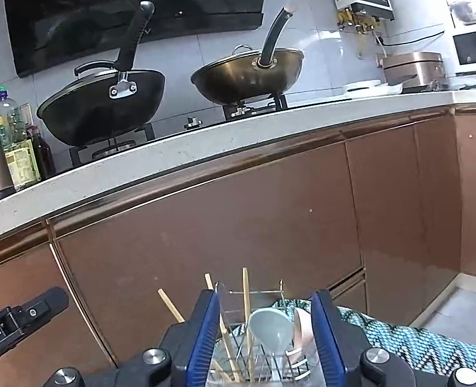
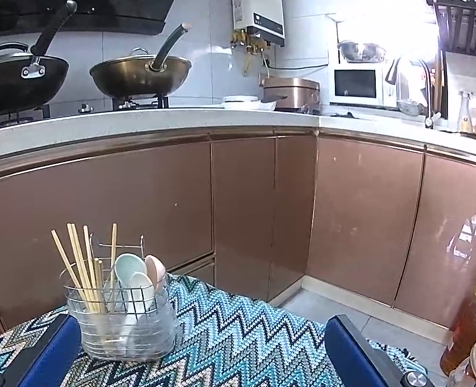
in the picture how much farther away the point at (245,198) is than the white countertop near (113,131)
35.7 centimetres
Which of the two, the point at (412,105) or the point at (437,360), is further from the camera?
The point at (412,105)
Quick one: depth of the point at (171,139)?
62.7 centimetres
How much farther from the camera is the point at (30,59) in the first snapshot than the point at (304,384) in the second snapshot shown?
40.2 centimetres
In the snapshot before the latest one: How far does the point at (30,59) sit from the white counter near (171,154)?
72.3 centimetres
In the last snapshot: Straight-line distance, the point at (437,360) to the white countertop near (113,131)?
130.6 centimetres
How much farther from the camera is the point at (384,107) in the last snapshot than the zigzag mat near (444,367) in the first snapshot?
112.1 centimetres
